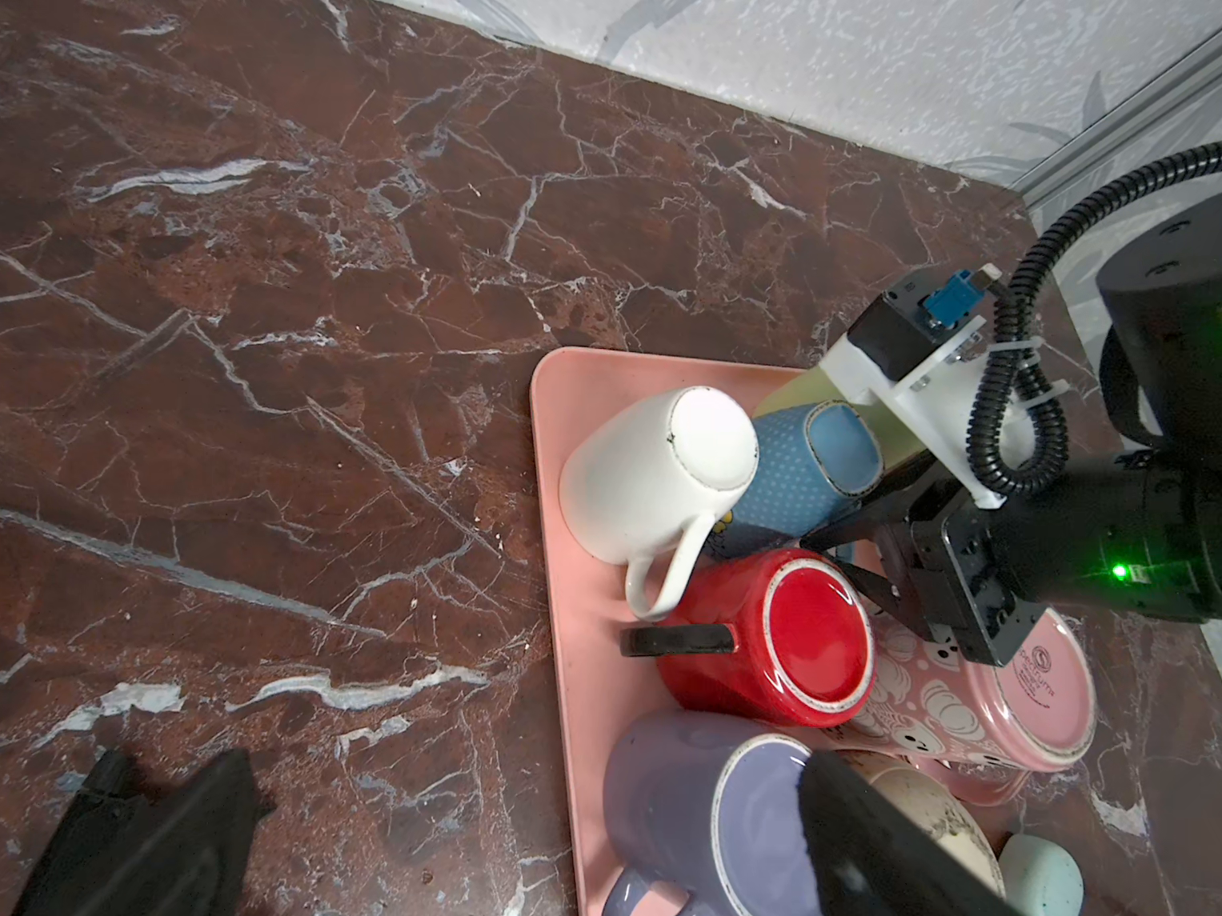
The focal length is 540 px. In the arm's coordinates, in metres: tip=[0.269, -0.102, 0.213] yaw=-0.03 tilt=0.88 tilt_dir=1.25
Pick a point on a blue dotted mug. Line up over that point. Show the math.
Blue dotted mug: pixel (798, 473)
Spot straight below the gripper: (395, 731)
Error right in the image ≈ 0.188 m
Error up in the image ≈ 0.117 m
Image right, in the arm's axes = (cos(yaw), sin(yaw)) = (cos(-0.03), sin(-0.03)) = (1.000, -0.030)
Image up, in the arm's axes = (-sin(yaw), cos(yaw)) = (0.030, 1.000)
Move = error right × image right + error up × image up = 0.188 × (1.000, -0.030) + 0.117 × (0.030, 1.000) = (0.192, 0.111) m
New position = tip + move = (0.269, -0.102) + (0.192, 0.111) = (0.461, 0.009) m
Length of the move = √(0.192² + 0.111²) = 0.222 m
Lined up already (within 0.02 m)? 0.222 ≥ 0.02, so no
